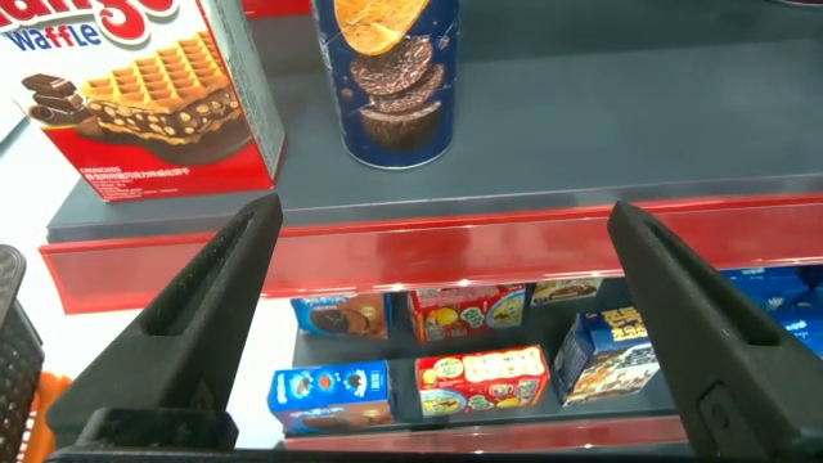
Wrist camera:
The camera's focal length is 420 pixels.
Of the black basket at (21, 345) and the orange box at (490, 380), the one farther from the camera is the orange box.
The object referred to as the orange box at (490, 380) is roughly 14.6 centimeters long.
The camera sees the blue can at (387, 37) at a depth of 18.3 centimeters.
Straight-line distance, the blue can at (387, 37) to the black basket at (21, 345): 32.9 centimeters.
